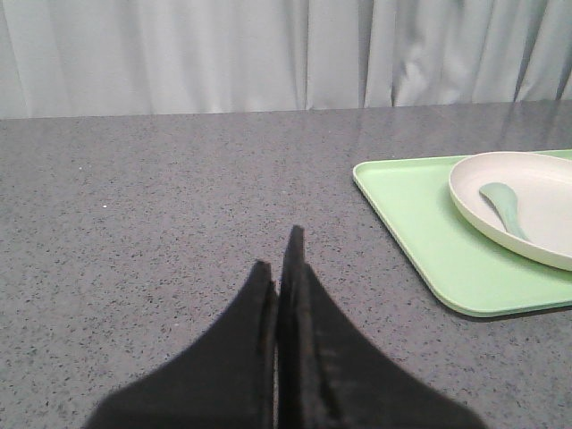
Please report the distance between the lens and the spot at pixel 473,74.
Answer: About 804 mm.
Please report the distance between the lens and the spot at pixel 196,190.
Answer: About 512 mm.
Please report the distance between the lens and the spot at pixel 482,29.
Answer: About 760 mm.
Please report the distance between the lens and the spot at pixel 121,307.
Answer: About 350 mm.
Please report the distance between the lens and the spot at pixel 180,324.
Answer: About 338 mm.
